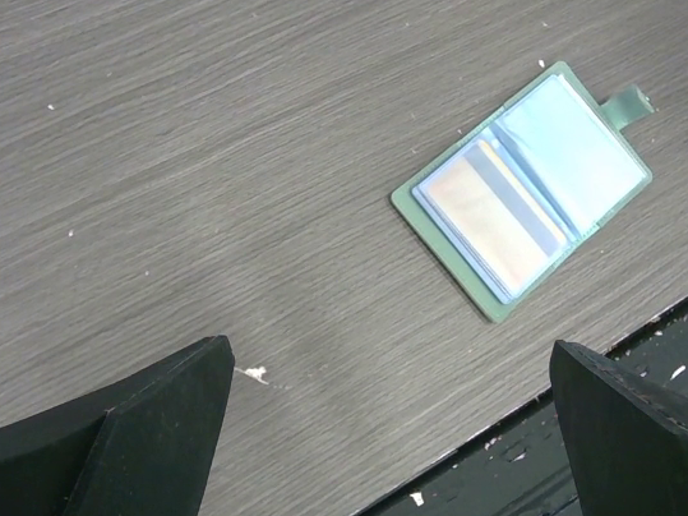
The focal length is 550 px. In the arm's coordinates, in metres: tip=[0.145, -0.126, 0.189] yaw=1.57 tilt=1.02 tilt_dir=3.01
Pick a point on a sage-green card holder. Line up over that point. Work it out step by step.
Sage-green card holder: pixel (517, 193)
Where the gripper would land: (328, 352)
Gap right in the image ~ 0.118 m
Gap up in the image ~ 0.100 m
Image right, in the arm's axes = (cos(yaw), sin(yaw)) = (cos(1.57), sin(1.57)) = (0.001, 1.000)
Image up, in the arm's axes = (-sin(yaw), cos(yaw)) = (-1.000, 0.001)
Move = gap right * image right + gap up * image up = 0.118 * (0.001, 1.000) + 0.100 * (-1.000, 0.001) = (-0.100, 0.118) m
New position = tip + move = (0.145, -0.126) + (-0.100, 0.118) = (0.045, -0.008) m
Distance to move = sqrt((-0.100)**2 + 0.118**2) = 0.155 m
Lined up to begin with (within 0.02 m)? 0.155 >= 0.02, so no
